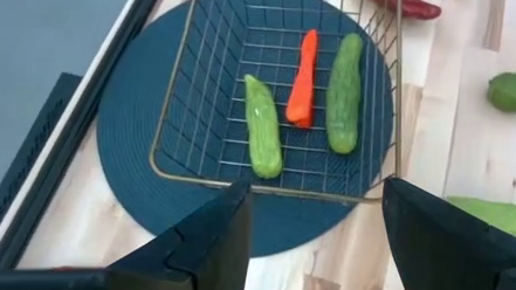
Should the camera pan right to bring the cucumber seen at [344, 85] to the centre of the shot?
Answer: yes
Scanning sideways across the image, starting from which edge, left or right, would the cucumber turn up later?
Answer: left
